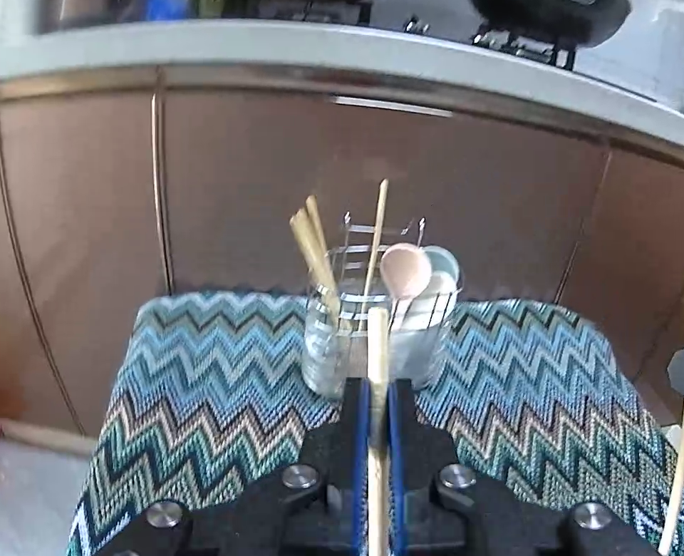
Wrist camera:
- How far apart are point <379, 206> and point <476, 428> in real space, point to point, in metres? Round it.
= 0.26
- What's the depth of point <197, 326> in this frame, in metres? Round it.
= 0.50
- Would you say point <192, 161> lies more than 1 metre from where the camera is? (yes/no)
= No
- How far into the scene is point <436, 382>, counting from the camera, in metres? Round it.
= 0.46
